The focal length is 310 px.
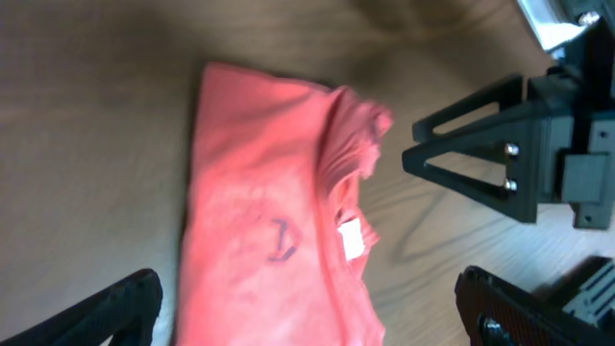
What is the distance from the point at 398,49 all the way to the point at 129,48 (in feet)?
0.918

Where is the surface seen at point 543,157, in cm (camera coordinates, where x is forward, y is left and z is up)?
(15.4, -11.7, 0.8)

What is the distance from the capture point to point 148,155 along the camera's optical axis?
257 millimetres

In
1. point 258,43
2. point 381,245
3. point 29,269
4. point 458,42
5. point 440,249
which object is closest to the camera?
point 29,269

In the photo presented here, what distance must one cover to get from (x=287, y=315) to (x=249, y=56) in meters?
0.243

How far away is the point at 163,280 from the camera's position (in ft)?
0.838

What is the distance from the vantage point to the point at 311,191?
0.956ft

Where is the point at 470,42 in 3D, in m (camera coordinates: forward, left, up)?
(0.414, -0.215, 0.175)

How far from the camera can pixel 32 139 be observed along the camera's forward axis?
228 mm

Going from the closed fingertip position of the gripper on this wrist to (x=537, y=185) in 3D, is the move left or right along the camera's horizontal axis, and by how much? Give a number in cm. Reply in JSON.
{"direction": "right", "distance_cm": 11.9}

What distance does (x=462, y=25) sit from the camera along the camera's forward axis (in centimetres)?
41.1

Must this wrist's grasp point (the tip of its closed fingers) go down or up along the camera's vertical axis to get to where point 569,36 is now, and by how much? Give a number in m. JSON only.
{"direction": "up", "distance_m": 0.100}

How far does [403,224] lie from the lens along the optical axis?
35.1 cm

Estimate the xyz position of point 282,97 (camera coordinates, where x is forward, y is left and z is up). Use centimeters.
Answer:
(29.7, 2.6, 7.2)

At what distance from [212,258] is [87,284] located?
93mm

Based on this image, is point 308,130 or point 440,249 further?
point 440,249

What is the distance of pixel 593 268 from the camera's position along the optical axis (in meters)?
0.467

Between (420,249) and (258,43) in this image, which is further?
(420,249)

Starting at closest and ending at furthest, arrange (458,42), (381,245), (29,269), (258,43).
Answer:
(29,269), (258,43), (381,245), (458,42)

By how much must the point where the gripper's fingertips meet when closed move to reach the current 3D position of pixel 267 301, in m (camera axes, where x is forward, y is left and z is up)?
(0.177, 0.036, -0.078)

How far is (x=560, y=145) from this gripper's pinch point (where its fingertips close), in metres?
0.143

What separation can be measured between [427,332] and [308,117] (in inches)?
10.86

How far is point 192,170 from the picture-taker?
0.873 feet

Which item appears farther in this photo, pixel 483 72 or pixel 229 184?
pixel 483 72

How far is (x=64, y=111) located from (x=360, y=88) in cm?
26.9

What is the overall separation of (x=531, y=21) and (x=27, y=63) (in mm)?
330

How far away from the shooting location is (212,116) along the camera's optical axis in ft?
0.904
